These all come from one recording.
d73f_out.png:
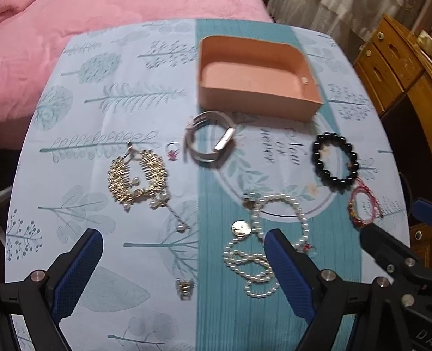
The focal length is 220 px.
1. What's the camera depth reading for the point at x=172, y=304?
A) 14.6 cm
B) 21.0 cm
B
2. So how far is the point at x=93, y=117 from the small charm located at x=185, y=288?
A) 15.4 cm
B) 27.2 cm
B
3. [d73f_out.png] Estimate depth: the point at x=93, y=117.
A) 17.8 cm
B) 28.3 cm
B
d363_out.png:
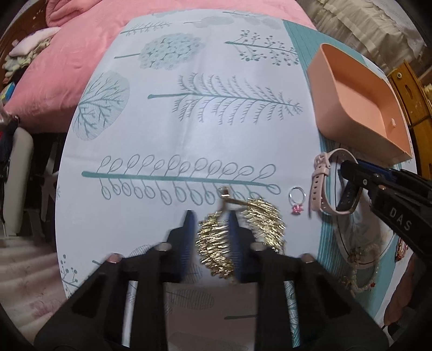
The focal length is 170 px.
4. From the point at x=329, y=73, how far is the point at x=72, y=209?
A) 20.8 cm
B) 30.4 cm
B
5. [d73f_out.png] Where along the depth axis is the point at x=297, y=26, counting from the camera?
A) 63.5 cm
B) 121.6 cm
B
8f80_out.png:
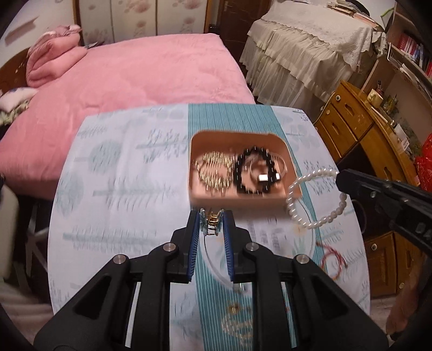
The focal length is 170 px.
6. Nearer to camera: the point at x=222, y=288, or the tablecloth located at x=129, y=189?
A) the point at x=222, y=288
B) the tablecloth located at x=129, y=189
A
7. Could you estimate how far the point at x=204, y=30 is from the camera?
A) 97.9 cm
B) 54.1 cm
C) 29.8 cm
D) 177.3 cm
D
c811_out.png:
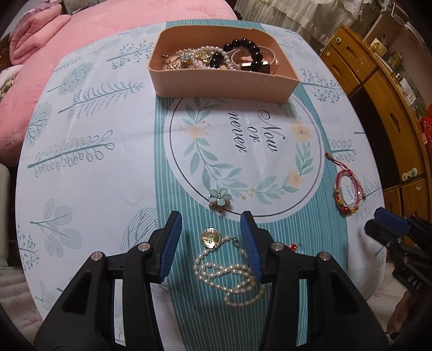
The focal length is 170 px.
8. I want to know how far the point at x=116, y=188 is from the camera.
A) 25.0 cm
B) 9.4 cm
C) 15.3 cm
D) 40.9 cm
C
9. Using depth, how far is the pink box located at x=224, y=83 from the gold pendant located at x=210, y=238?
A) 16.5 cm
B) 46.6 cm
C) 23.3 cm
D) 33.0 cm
A
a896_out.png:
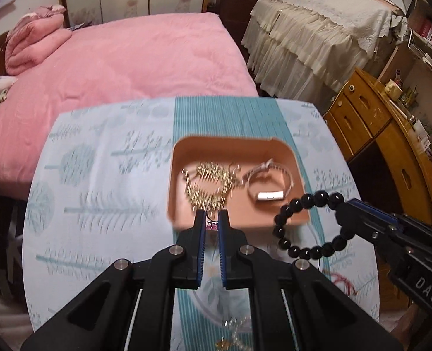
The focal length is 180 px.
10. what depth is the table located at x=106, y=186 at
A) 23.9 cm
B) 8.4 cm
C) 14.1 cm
A
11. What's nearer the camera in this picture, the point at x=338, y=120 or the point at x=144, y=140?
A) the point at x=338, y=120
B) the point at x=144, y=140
B
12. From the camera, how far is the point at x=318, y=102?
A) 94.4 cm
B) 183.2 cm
A
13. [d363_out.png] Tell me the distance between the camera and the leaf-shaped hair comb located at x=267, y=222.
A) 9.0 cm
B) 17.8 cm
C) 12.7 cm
C
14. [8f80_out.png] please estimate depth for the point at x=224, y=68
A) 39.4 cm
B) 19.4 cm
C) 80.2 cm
C
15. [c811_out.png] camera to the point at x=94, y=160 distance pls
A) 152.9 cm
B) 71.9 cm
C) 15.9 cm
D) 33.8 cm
C
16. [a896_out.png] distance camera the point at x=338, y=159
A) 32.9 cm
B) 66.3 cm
A
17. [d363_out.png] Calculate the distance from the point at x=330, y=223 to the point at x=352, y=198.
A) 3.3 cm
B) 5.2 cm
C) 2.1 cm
A
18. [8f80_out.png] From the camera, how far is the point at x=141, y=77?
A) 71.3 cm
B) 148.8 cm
A
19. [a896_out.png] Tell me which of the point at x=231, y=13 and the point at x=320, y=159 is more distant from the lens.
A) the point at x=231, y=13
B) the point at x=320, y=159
A
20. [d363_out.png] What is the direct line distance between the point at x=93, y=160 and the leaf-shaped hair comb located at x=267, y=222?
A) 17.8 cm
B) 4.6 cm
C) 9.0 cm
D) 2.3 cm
A
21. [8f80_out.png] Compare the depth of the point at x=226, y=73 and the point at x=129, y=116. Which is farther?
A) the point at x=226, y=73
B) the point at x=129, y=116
A
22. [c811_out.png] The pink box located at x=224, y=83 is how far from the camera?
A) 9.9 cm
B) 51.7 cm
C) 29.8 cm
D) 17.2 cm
D
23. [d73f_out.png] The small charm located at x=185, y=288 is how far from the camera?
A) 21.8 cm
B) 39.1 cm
A
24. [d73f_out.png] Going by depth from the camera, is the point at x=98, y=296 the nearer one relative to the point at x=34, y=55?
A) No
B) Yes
B
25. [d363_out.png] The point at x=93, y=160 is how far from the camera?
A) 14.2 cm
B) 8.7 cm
A
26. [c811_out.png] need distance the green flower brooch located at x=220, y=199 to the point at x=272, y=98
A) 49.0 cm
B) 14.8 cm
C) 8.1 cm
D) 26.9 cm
B
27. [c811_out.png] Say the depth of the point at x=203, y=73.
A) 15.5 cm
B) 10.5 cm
A
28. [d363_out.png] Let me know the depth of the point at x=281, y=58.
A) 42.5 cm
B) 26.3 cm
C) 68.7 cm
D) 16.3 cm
D
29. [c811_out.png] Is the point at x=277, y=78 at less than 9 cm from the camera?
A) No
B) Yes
A
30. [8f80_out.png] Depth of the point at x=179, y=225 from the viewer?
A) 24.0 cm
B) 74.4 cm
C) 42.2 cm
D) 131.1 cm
A
